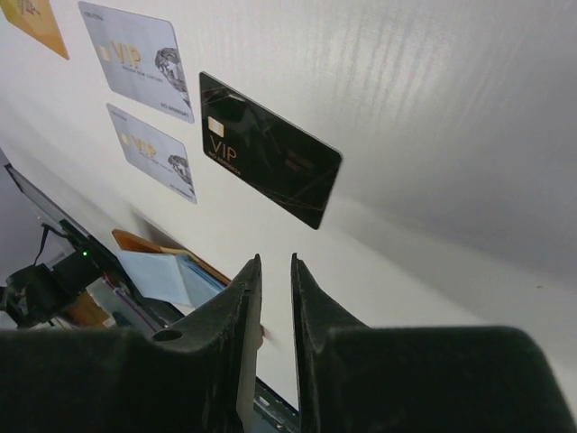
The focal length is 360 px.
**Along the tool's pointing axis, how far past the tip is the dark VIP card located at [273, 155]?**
5.7cm.

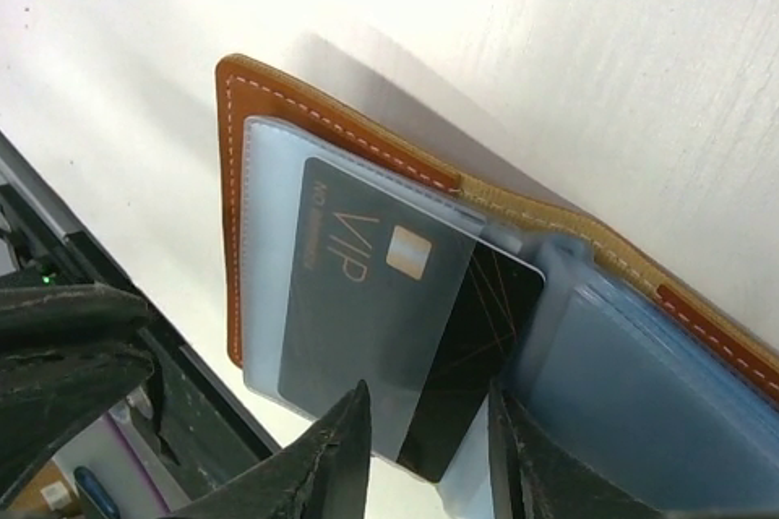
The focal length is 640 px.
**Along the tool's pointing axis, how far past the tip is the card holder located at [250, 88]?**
3.8cm.

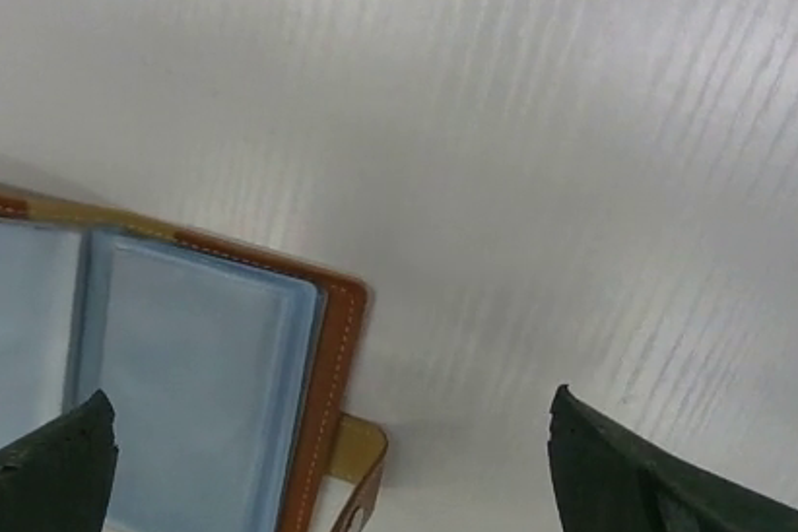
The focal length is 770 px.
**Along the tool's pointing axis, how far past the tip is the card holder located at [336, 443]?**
3.9cm.

